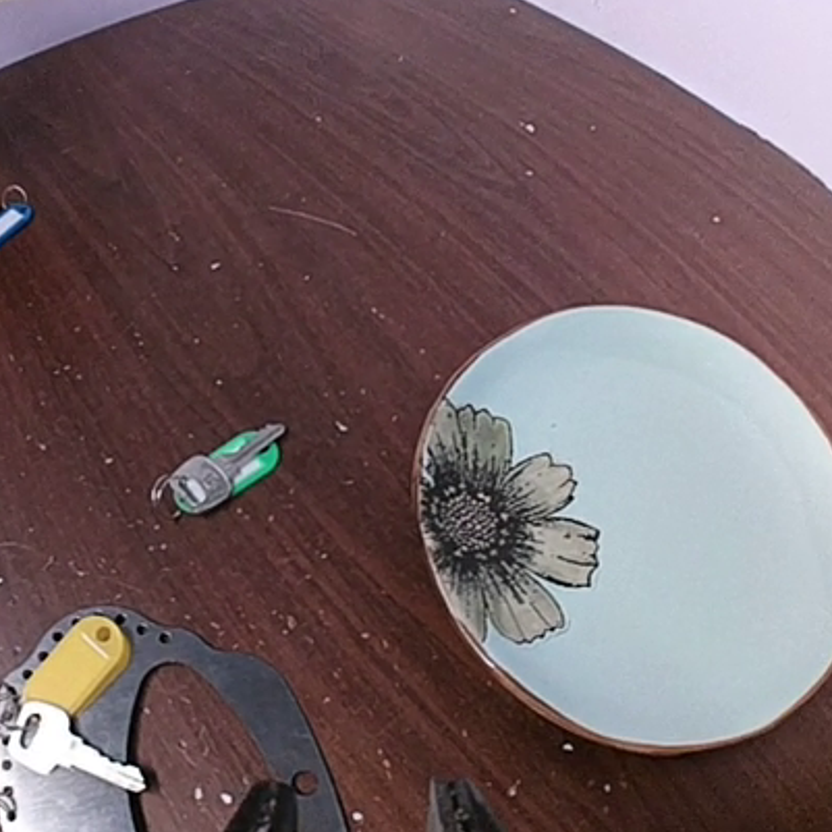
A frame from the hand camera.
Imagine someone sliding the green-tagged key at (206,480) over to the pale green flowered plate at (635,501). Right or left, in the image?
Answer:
right
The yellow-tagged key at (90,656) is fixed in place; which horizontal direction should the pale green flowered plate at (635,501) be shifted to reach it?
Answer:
left
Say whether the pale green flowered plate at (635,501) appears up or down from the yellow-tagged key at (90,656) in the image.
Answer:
up
